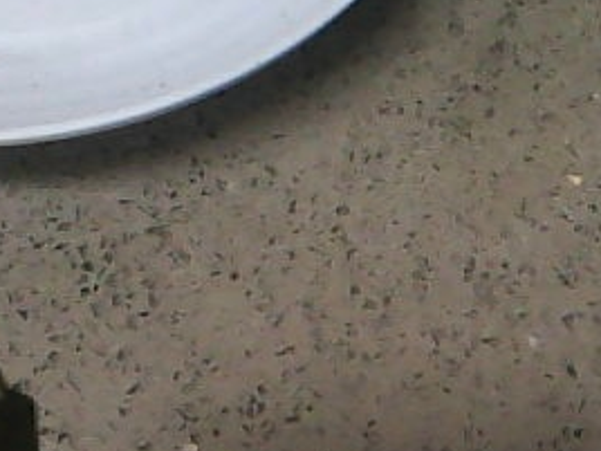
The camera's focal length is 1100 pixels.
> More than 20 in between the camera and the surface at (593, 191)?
no
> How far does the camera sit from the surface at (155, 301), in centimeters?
roughly 24.0 cm
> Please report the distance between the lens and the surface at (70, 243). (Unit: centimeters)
roughly 24.4 cm
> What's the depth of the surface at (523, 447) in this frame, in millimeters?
roughly 233 mm
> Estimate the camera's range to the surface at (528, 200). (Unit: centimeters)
roughly 25.1 cm
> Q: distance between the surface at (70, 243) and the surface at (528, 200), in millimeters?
roughly 103 mm
